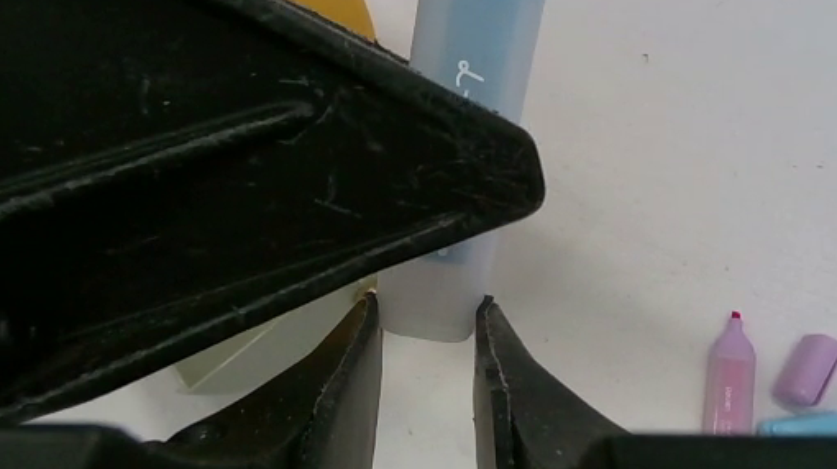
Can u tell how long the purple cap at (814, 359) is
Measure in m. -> Around 0.041 m long.
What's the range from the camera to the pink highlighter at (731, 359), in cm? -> Somewhere near 35.6 cm.
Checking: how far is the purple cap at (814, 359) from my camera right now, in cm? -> About 34.0 cm.
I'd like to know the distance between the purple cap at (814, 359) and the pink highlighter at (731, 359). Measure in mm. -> Approximately 42 mm.
